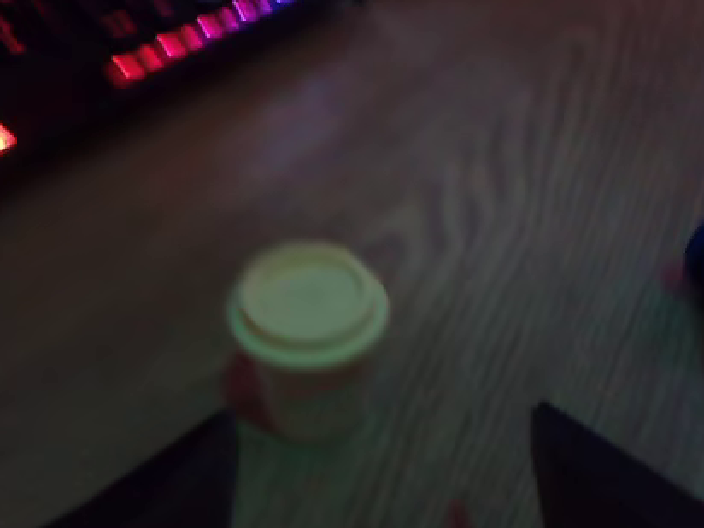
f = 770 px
Would you say the cup located at x=308, y=311 is wider than 0.02 metres?
Options: No | Yes
Answer: Yes
What size is the cup located at x=308, y=311 along its longest edge?
Options: 0.049 metres | 0.099 metres
Answer: 0.049 metres
